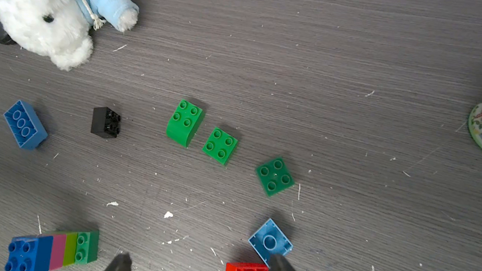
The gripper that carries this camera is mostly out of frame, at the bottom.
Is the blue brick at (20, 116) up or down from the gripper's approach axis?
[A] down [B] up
A
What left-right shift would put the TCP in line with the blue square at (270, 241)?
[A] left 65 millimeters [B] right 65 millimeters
B
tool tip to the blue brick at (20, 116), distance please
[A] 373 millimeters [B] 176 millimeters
A
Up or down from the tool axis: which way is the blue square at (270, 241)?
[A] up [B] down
B
